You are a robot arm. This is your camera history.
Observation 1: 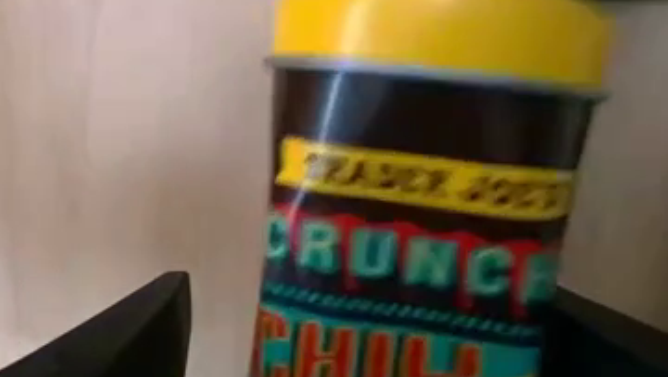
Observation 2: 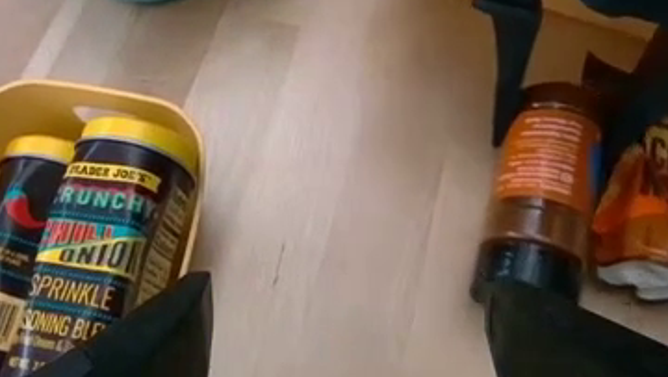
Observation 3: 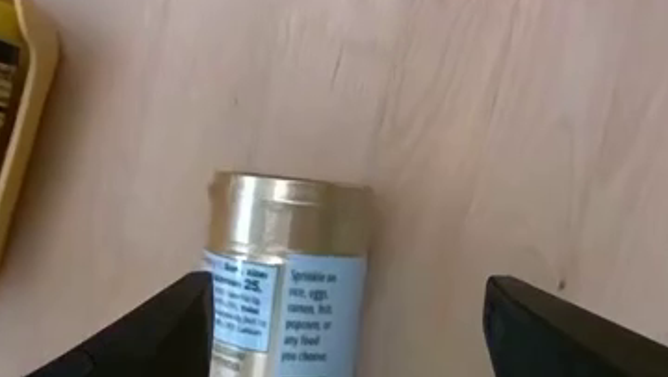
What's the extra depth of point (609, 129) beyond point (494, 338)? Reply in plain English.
By about 0.157 metres.
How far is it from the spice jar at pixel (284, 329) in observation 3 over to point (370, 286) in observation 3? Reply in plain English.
Somewhere around 0.068 metres.
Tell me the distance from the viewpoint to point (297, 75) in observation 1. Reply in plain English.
It's about 0.079 metres away.
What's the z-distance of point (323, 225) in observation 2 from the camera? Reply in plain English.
Depth: 0.300 metres.
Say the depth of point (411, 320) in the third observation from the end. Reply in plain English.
Around 0.077 metres.
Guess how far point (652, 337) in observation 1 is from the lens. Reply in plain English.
Estimated at 0.082 metres.
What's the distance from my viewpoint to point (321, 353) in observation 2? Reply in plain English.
0.273 metres, roughly.
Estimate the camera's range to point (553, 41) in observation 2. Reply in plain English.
0.357 metres.
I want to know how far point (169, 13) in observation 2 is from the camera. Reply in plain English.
The camera is 0.348 metres from point (169, 13) in observation 2.
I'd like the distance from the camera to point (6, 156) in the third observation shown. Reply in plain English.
It's about 0.217 metres away.
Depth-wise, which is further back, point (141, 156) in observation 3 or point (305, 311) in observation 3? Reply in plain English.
Point (141, 156) in observation 3 is more distant.
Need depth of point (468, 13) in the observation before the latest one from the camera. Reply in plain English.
The depth is 0.364 metres.
